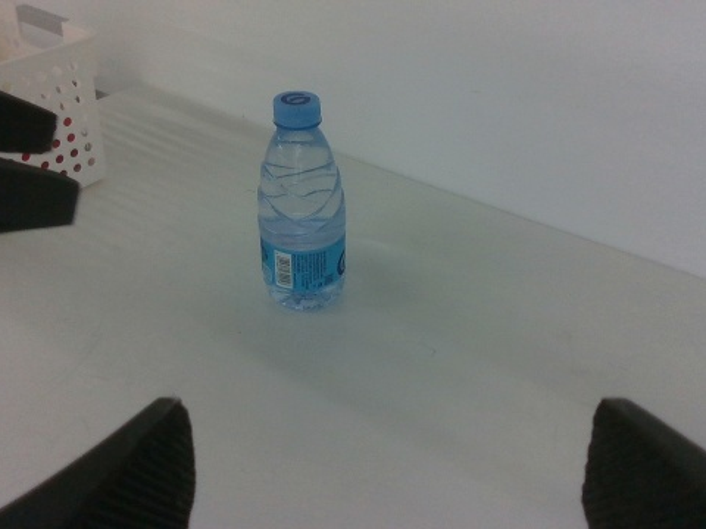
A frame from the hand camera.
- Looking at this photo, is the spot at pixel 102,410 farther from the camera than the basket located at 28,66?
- No.
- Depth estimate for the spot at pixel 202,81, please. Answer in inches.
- 33 inches.
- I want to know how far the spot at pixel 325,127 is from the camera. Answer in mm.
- 753 millimeters.
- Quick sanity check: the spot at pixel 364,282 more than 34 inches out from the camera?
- No.
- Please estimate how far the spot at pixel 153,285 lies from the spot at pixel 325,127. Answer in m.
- 0.30 meters.
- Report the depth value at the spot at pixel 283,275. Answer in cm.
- 50 centimeters.
